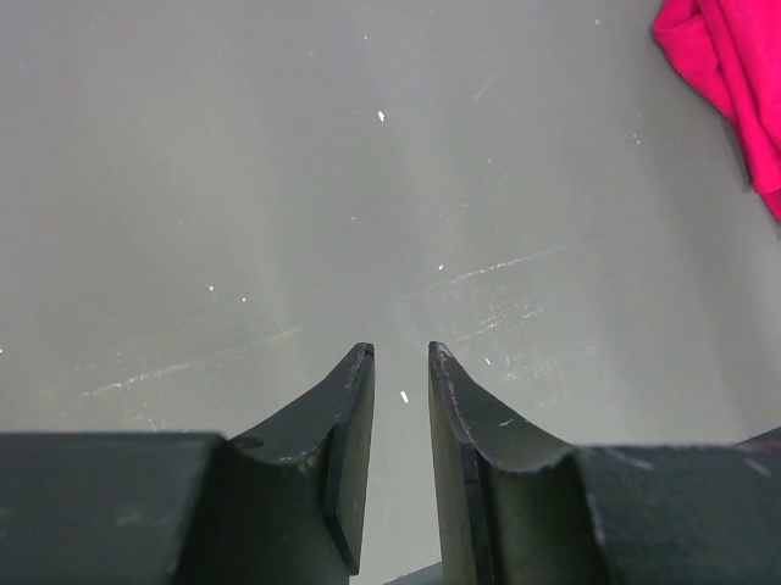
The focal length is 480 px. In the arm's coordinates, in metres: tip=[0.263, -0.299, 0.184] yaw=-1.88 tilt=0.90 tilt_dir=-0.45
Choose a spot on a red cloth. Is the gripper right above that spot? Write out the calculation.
Red cloth: at (723, 43)
Where the gripper would land: (361, 327)
Gap right in the image ≈ 0.244 m
Gap up in the image ≈ 0.190 m
Image right, in the arm's axes = (cos(yaw), sin(yaw)) = (cos(-1.88), sin(-1.88)) = (-0.304, -0.953)
Image up, in the arm's axes = (-sin(yaw), cos(yaw)) = (0.953, -0.304)
Move = gap right × image right + gap up × image up = 0.244 × (-0.304, -0.953) + 0.190 × (0.953, -0.304) = (0.107, -0.290) m
Goal = tip + move = (0.263, -0.299) + (0.107, -0.290) = (0.370, -0.589) m
Distance to move = √(0.107² + (-0.290)²) = 0.309 m
Lined up (within 0.02 m)? 0.309 ≥ 0.02, so no
